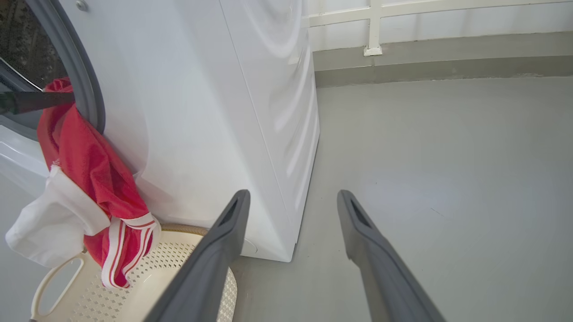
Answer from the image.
distance camera the spot at pixel 78,184
Give it in cm. Round it.
Answer:
25
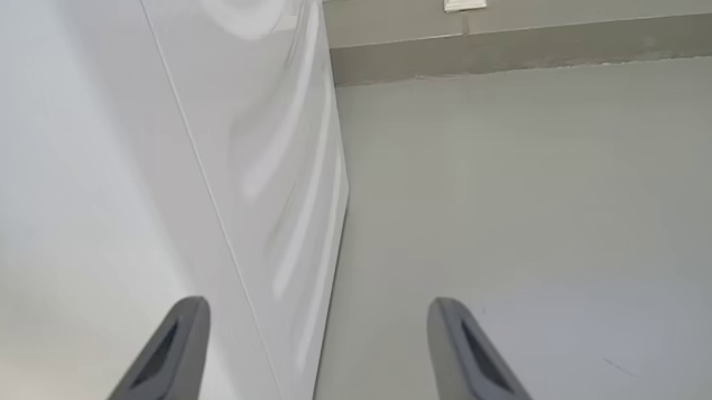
distance camera the spot at pixel 460,26
Give it in cm. Round it.
Answer:
105
